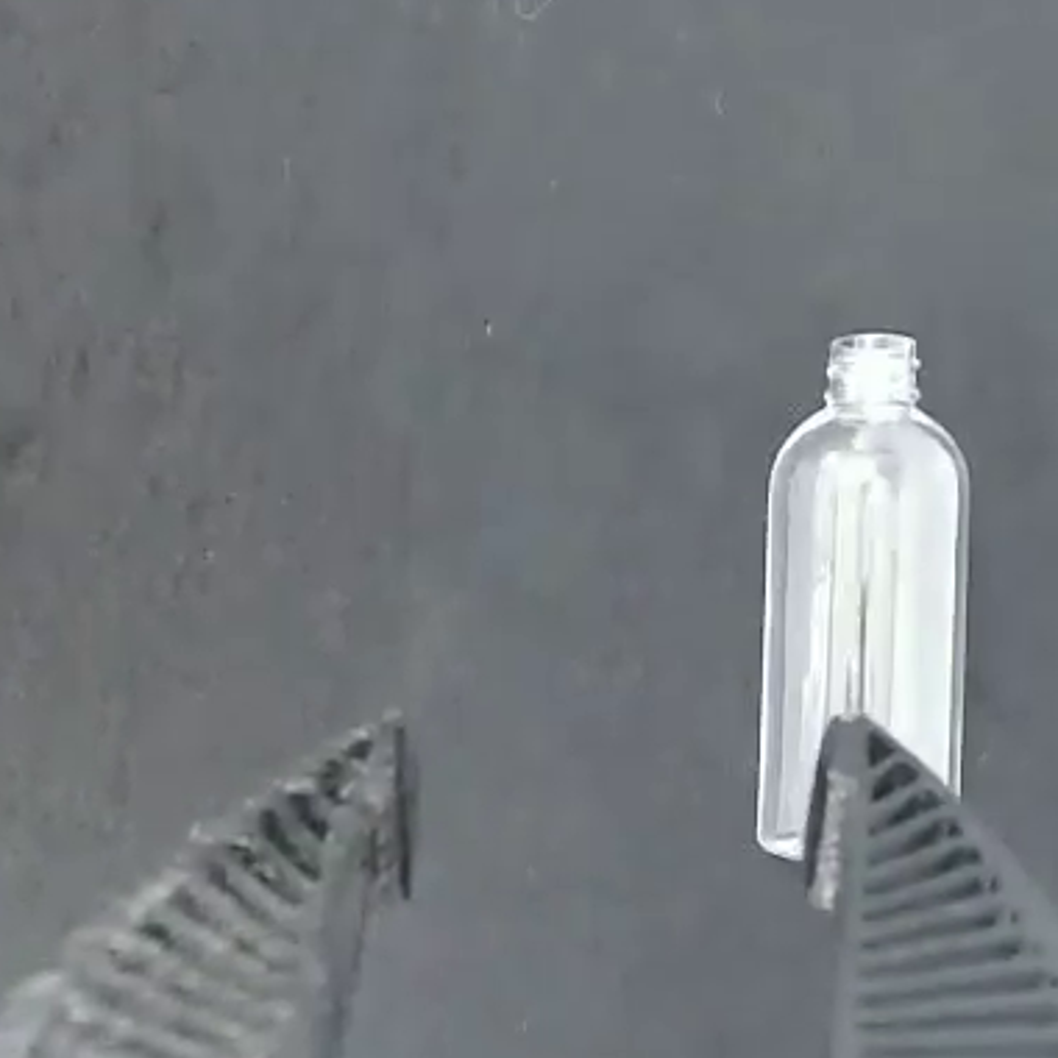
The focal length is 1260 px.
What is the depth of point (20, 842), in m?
0.268
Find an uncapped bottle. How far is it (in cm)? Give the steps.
Location: (864, 608)
Endpoints: (766, 594), (964, 600)
Apparent span = √((964 − 766)² + (600 − 594)²) = 198 px
Actual span ≈ 4.1 cm
Distance = focal length × actual span / apparent span = 1260 × 4.1 / 198 = 26.1 cm
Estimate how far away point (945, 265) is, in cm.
29.5
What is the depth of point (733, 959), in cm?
29.0
